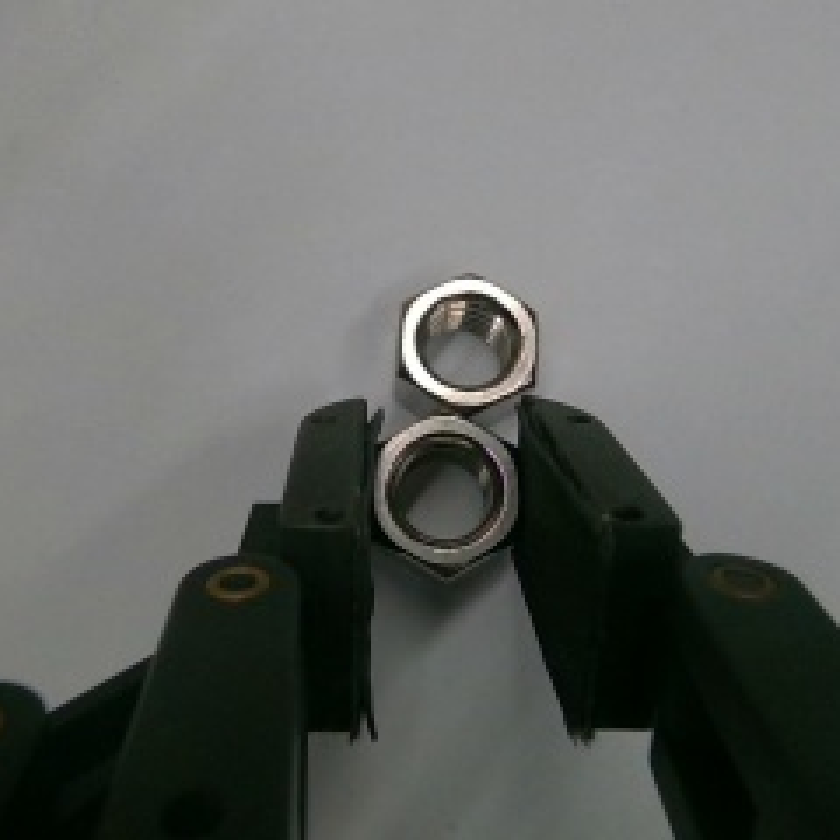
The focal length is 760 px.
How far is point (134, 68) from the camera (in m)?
0.139
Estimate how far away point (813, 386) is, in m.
0.123
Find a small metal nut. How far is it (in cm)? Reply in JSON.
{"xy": [442, 439], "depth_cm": 9.7}
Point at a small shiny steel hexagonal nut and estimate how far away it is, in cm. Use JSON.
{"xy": [470, 306], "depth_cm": 11.9}
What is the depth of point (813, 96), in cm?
13.9
